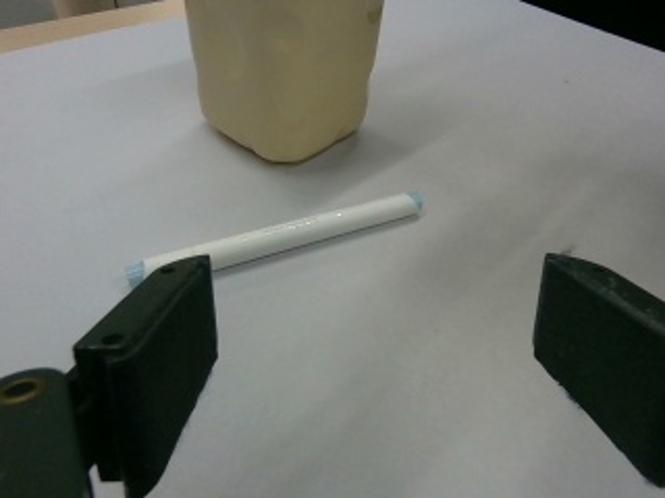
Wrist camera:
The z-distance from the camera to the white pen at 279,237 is 21.1 centimeters.
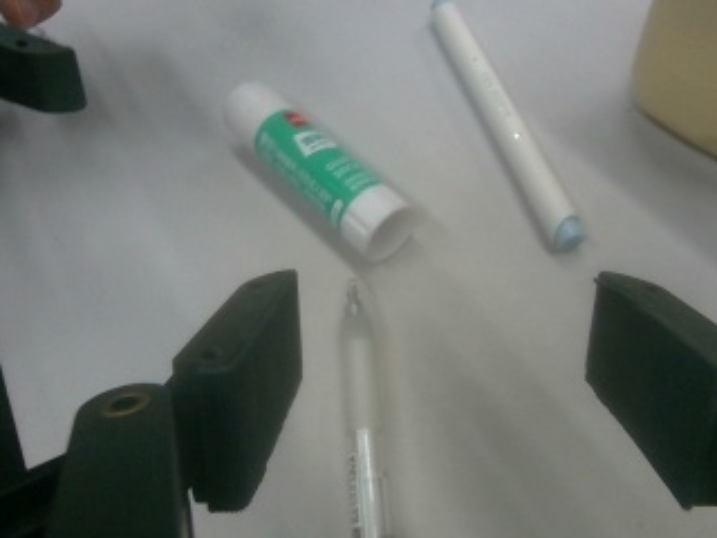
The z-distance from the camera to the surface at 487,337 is 16.5 centimeters.
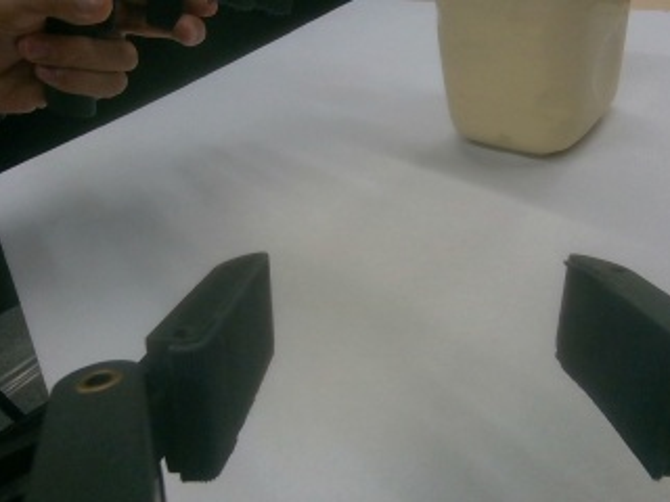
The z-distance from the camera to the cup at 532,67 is 21.8 centimeters.
